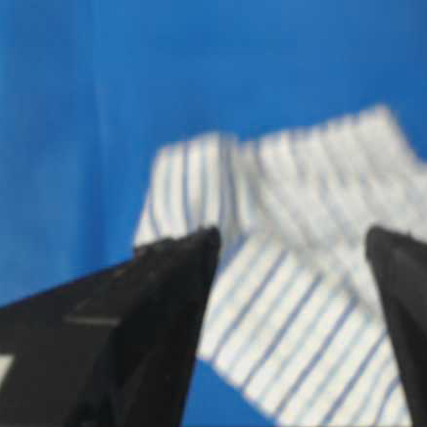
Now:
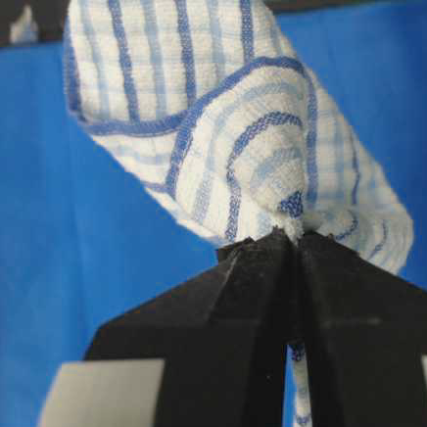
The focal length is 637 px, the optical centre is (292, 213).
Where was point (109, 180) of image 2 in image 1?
[140, 58]
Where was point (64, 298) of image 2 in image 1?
[81, 190]
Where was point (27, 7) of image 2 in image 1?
out of view
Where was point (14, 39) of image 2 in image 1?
out of view
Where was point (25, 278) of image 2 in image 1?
[39, 165]
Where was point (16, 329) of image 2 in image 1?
[25, 222]
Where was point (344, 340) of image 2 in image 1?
on the gripper
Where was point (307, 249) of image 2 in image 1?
on the gripper
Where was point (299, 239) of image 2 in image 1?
on the gripper
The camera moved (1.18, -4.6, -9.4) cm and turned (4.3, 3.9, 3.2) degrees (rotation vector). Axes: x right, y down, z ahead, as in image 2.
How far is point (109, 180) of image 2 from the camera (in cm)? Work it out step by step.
In image 1: (140, 58)
Lens distortion: small
With the camera's turn undone = (140, 58) rotated by (-4.3, -3.9, -3.2) degrees = (89, 115)
Shift in y = 115 - 180 = -65 px
Pixels from centre = 115 - 213 = -98 px
Depth = (focal length × move down - pixels from centre × move ahead) / shift = (637 × (-4.6) - (-98) × (-9.4)) / (-65) = (-2930.2 - 921.2) / (-65) = -3851.4 / (-65) = 59.3 cm
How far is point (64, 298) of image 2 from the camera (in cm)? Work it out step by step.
In image 1: (81, 190)
Lens distortion: small
With the camera's turn undone = (81, 190) rotated by (-4.3, -3.9, -3.2) degrees = (32, 251)
Shift in y = 251 - 298 = -47 px
Pixels from centre = 251 - 213 = 38 px
Depth = (focal length × move down - pixels from centre × move ahead) / shift = (637 × (-4.6) - 38 × (-9.4)) / (-47) = (-2930.2 - (-357.2)) / (-47) = -2573 / (-47) = 54.7 cm
